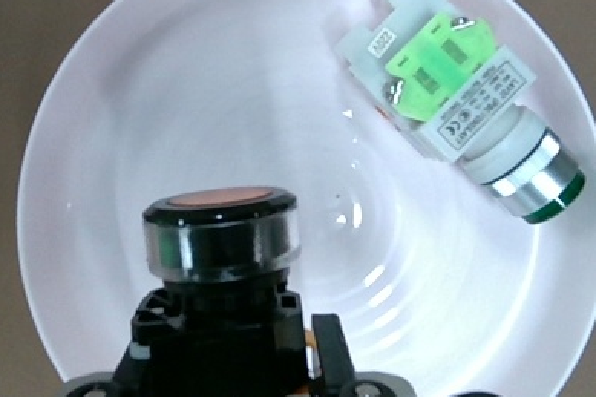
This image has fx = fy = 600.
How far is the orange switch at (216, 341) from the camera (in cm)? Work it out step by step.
Actual size: about 3.4 cm
Opposite edges: (148, 347), (305, 334)
Apparent size = sqrt((305 - 148)^2 + (347 - 334)^2) = 158 px
Depth = focal length * actual size / apparent size = 600 * 3.4 / 158 = 12.9 cm
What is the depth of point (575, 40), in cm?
20.2
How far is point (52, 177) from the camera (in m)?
0.19
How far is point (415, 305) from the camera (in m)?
0.20
